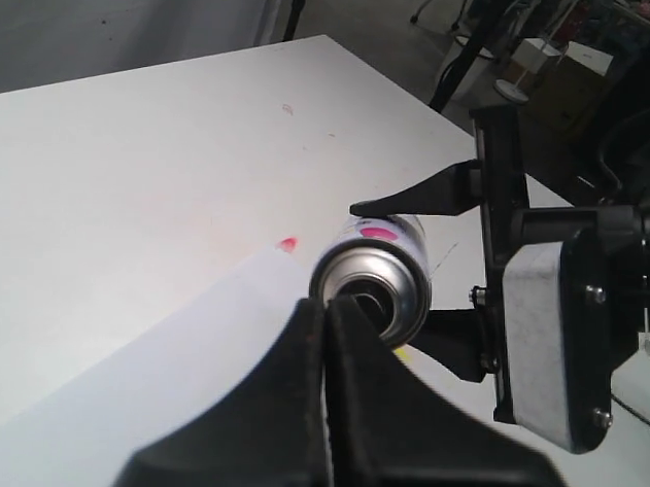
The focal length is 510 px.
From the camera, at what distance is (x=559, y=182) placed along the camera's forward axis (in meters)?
2.711

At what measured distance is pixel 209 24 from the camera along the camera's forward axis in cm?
116.3

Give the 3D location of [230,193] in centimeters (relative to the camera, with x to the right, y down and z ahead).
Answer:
(-10.0, -5.3, 53.0)

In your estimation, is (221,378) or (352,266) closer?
(352,266)

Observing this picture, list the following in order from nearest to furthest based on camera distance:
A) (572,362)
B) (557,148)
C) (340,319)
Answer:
1. (340,319)
2. (572,362)
3. (557,148)

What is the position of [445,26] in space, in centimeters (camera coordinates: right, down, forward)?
(87.0, -157.0, 362.4)

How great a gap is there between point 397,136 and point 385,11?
2.902m

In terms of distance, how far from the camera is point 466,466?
0.180 feet

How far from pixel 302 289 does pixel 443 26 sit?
3.650 m

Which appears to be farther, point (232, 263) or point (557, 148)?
point (557, 148)

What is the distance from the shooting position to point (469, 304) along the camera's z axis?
0.546 meters

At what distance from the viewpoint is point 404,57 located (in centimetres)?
288.8

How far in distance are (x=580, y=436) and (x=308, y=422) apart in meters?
0.162

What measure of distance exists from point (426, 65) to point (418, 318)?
2.944 metres

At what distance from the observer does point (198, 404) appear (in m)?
0.355

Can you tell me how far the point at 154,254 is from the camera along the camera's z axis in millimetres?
433

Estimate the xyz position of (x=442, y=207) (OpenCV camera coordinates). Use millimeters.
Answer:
(63, -19, 271)

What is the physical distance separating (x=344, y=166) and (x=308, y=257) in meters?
0.198

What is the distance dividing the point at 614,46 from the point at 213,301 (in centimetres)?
394.6

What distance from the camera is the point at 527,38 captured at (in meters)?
3.465

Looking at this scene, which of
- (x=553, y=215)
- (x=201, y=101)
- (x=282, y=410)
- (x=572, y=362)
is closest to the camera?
(x=282, y=410)

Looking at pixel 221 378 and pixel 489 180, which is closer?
pixel 489 180

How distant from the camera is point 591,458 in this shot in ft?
1.528
